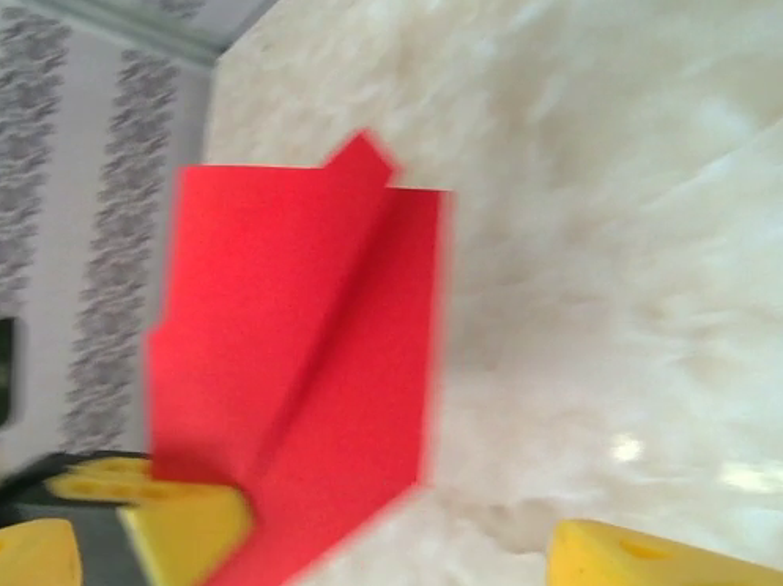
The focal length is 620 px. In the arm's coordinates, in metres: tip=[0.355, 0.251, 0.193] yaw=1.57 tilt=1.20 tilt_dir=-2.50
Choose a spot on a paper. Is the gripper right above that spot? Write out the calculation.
Paper: at (311, 358)
Going straight down, the gripper lands: right of the image
Error right in the image: about -0.066 m
Error up in the image: about 0.057 m
Image right, in the arm's axes = (cos(yaw), sin(yaw)) = (cos(1.57), sin(1.57)) = (0.001, 1.000)
Image up, in the arm's axes = (-sin(yaw), cos(yaw)) = (-1.000, 0.001)
Move = error right * image right + error up * image up = -0.066 * (0.001, 1.000) + 0.057 * (-1.000, 0.001) = (-0.057, -0.066) m
Goal = tip + move = (0.355, 0.251) + (-0.057, -0.066) = (0.298, 0.185) m
Distance to move = sqrt((-0.057)^2 + (-0.066)^2) = 0.087 m
Lined up (within 0.02 m)? 0.087 >= 0.02, so no
